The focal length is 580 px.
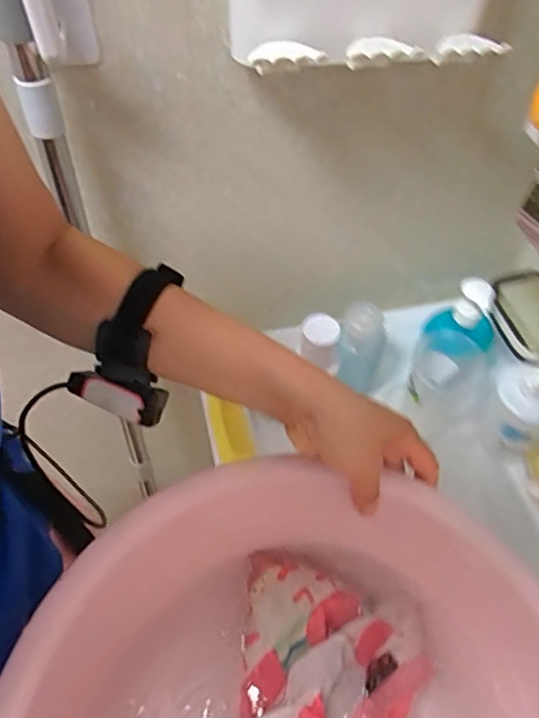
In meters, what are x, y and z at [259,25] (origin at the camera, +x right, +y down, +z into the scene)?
(-0.007, -0.272, 0.479)

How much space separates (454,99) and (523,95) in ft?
0.233

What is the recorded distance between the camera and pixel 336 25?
0.465 meters

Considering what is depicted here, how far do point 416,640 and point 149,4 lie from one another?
552 millimetres

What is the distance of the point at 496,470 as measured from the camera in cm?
71.9

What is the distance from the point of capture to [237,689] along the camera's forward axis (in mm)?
453

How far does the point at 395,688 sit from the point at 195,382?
0.288 m

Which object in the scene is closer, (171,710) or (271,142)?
(171,710)

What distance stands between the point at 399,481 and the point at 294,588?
12.0cm

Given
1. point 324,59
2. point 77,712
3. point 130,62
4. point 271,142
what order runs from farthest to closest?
point 271,142
point 130,62
point 324,59
point 77,712

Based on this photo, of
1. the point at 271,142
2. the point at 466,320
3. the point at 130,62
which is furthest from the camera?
the point at 466,320

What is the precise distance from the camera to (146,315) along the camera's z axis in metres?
0.411

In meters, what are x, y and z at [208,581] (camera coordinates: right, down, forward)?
(-0.047, 0.175, 0.463)

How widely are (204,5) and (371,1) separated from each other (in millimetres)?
134

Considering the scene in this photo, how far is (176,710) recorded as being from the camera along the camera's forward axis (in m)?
0.445

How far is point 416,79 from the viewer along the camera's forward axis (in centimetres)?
56.0

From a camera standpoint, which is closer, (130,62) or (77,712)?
(77,712)

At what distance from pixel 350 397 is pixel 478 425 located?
38.5cm

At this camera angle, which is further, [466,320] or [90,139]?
[466,320]

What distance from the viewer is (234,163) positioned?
59.0 cm

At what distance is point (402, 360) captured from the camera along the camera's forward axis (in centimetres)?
77.2

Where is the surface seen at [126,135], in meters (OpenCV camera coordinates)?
(-0.131, -0.207, 0.554)

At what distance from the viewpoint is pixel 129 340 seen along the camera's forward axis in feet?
1.363
